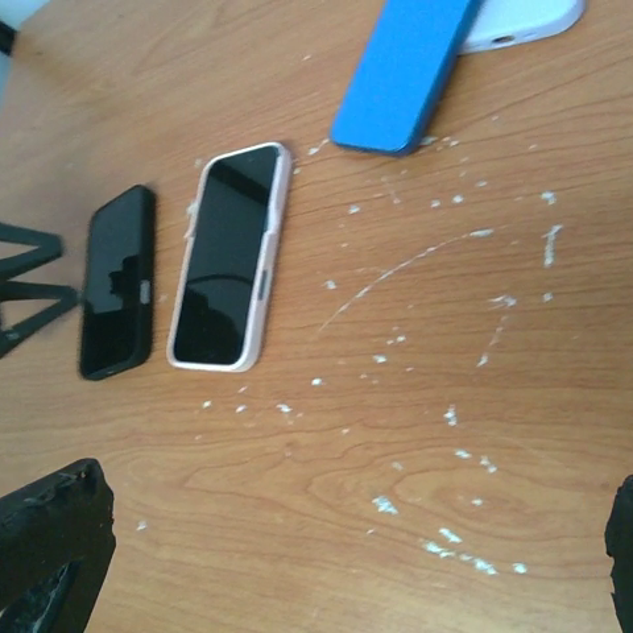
Query: Please report the distance between the lens and the phone at (240, 203).
Result: 0.338 m
Query: How far does the phone at (240, 203) extend at its longest?
Result: 0.151 m
